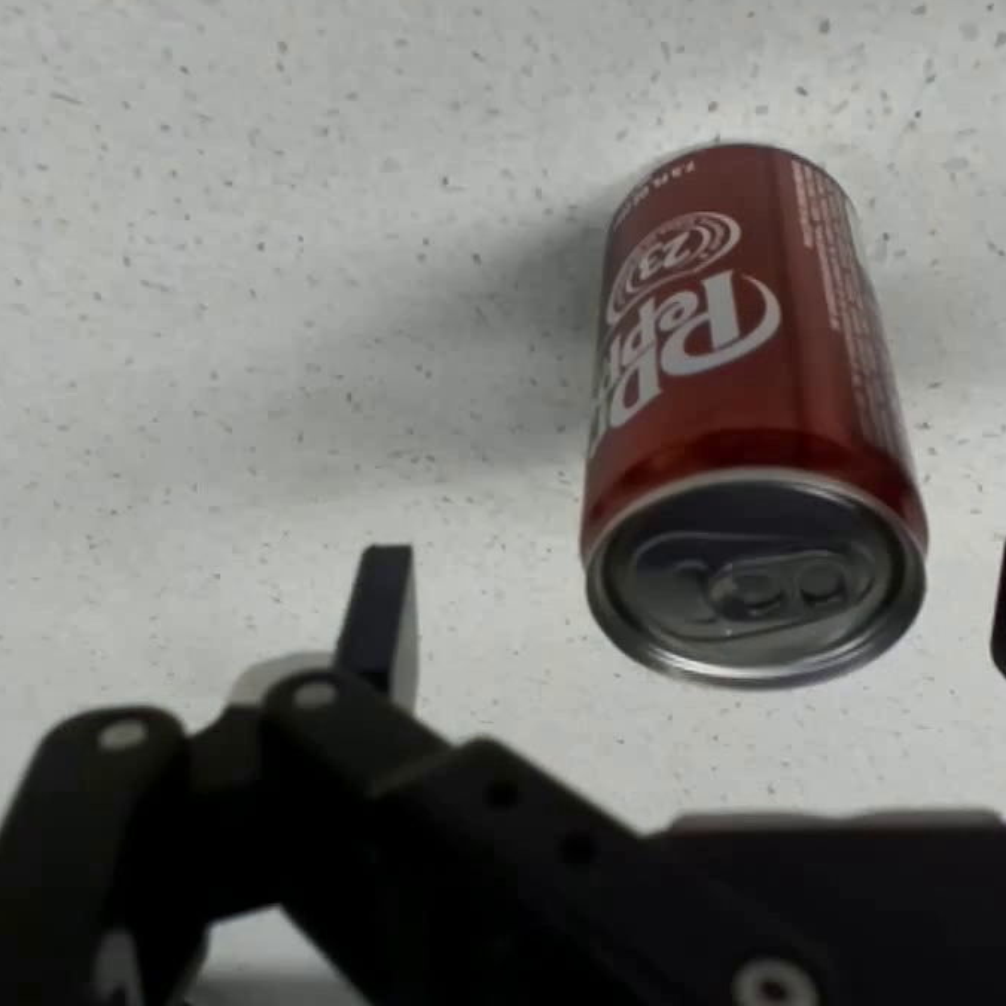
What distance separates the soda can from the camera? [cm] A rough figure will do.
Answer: 17 cm
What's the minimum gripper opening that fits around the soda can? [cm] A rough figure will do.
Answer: 5 cm
